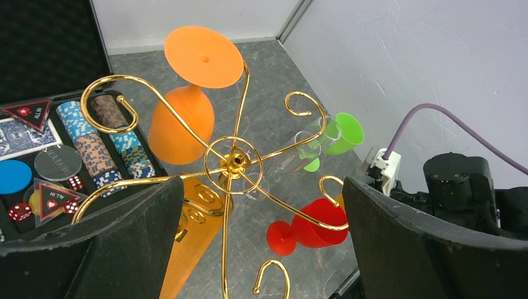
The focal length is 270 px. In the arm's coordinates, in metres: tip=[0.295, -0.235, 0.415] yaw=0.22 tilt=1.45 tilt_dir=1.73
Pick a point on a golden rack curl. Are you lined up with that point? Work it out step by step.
Golden rack curl: at (233, 166)
Spot straight below the gripper: (162, 274)
Gap right in the image ≈ 0.007 m
Gap up in the image ≈ 0.051 m
Image right, in the arm's axes = (cos(yaw), sin(yaw)) = (cos(0.22), sin(0.22)) = (0.976, 0.218)
Image up, in the arm's axes = (-sin(yaw), cos(yaw)) = (-0.218, 0.976)
Move = gap right × image right + gap up × image up = 0.007 × (0.976, 0.218) + 0.051 × (-0.218, 0.976) = (-0.004, 0.051) m
Target = tip + move = (0.295, -0.235) + (-0.004, 0.051) = (0.291, -0.184) m
Distance to move = √((-0.004)² + 0.051²) = 0.051 m
Lined up (within 0.02 m)? 0.051 ≥ 0.02, so no
